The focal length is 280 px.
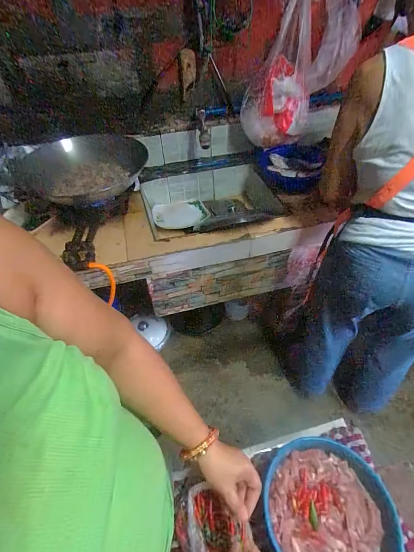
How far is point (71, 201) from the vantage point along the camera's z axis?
885 millimetres

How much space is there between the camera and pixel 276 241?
0.97 m

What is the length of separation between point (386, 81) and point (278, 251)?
22.05 inches

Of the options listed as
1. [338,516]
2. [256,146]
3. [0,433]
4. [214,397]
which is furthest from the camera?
[214,397]

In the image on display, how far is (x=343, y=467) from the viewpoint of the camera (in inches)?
20.83

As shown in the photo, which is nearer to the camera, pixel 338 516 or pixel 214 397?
pixel 338 516

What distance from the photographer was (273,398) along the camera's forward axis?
1.44 metres

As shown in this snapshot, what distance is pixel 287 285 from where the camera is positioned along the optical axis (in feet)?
3.97

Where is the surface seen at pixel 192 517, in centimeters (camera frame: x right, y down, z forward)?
(-2.4, 41.5, 48.6)

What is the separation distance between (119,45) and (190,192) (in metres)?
0.55

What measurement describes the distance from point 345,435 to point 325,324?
66.9 cm

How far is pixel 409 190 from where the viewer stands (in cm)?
58.0

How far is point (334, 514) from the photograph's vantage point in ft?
1.60

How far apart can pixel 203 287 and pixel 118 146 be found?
1.930 ft

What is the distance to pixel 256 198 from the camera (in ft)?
4.03

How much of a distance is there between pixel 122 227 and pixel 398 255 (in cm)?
81.7

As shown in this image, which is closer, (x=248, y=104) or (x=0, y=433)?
(x=0, y=433)

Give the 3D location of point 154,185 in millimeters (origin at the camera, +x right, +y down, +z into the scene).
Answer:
(-217, -379, 1181)

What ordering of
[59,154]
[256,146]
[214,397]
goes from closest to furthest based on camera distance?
[59,154] < [256,146] < [214,397]

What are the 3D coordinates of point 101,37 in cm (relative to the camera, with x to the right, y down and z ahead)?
(-31.5, -71.3, 84.6)

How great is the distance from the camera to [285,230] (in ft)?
3.11

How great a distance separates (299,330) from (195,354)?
56.7cm
